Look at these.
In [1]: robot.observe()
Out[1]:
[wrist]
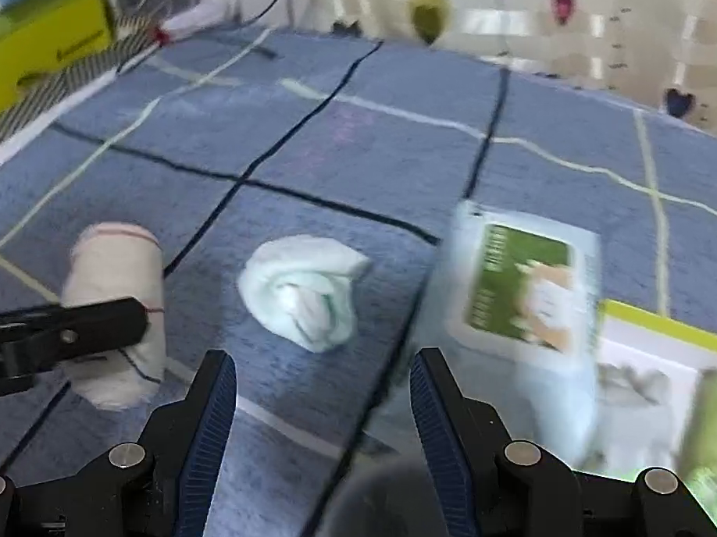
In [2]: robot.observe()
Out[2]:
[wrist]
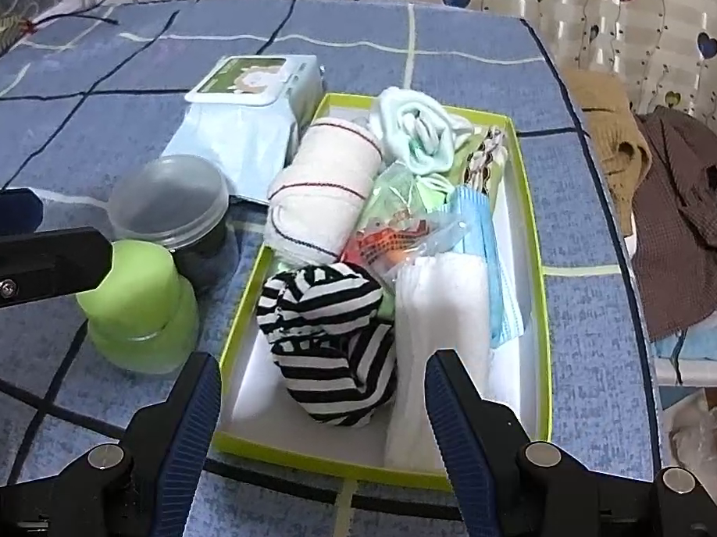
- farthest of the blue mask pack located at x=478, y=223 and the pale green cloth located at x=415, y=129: the pale green cloth
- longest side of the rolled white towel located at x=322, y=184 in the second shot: 0.082 meters
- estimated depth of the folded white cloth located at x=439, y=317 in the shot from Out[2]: 0.209 meters
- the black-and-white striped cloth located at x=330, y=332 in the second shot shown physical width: 0.060 meters
